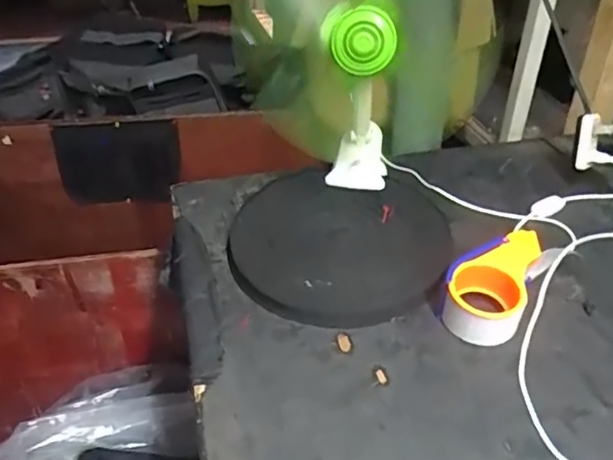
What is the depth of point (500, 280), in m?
0.58
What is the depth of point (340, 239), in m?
0.67
